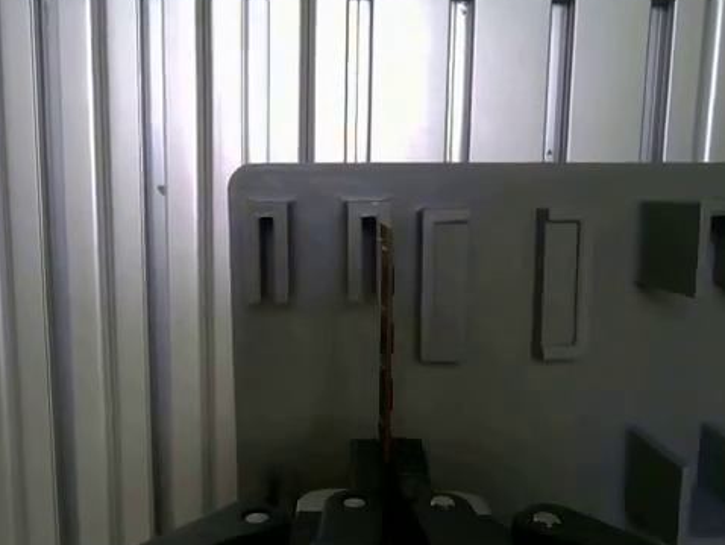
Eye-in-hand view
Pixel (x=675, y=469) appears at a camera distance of 21.8cm.
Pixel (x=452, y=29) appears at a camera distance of 23.4cm.
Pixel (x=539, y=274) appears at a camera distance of 23.5cm.
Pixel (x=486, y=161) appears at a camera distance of 23.6cm.
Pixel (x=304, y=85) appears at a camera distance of 23.0cm.
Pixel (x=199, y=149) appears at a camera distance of 23.0cm.
